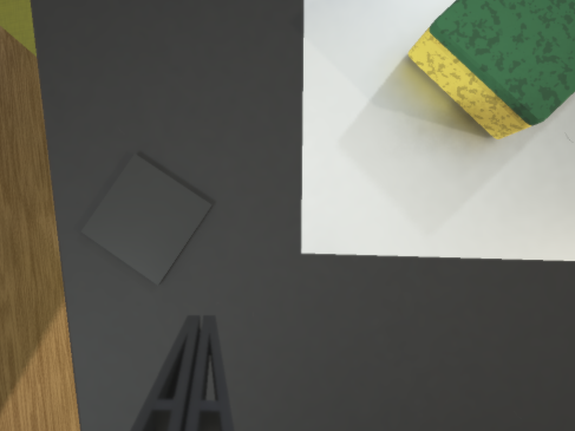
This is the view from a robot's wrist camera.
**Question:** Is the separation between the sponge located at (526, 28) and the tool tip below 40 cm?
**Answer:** yes

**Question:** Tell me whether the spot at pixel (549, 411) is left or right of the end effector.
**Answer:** Right, as far as I can tell.

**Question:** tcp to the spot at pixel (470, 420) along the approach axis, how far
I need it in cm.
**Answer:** Approx. 4.1 cm.

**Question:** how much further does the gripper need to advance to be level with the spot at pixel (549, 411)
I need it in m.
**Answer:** Still 0.043 m.

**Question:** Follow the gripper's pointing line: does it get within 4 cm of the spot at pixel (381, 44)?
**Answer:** no

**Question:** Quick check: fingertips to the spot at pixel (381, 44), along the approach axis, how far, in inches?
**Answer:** 5.3 in ahead.

